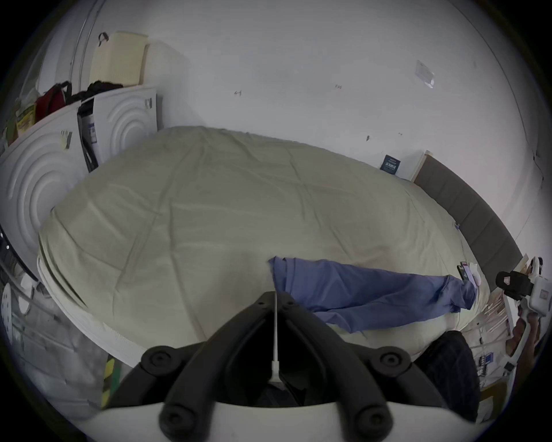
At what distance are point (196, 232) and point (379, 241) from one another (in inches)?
18.00

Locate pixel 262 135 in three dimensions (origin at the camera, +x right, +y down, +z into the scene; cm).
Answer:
(-9.6, -61.3, 105.2)

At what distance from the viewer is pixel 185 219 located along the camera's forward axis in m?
0.316

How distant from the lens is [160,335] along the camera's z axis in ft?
0.501

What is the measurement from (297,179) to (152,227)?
45.2 cm

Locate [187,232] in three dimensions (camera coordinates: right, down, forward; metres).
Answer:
(-0.175, 0.022, 0.293)

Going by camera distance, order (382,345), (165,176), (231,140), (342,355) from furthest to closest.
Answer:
(231,140), (165,176), (382,345), (342,355)

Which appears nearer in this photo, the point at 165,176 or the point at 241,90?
the point at 165,176

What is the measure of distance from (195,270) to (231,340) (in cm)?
22.1

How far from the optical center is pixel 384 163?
3.673ft

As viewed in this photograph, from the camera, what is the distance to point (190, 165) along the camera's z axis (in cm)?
47.9

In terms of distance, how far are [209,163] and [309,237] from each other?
411 mm

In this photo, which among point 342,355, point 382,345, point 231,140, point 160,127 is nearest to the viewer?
point 342,355

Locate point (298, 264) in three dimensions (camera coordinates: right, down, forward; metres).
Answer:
(0.037, 0.070, 0.262)

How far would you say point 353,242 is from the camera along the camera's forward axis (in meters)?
0.370

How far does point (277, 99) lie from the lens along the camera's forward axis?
89.1 centimetres

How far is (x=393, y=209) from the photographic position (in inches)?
22.27

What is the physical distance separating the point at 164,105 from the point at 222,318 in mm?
1482

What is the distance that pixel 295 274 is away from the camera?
24.7 cm

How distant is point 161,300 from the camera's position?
18.9cm

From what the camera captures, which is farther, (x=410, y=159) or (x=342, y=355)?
(x=410, y=159)

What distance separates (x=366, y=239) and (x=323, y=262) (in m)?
0.207

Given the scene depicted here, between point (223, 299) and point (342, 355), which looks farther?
point (223, 299)
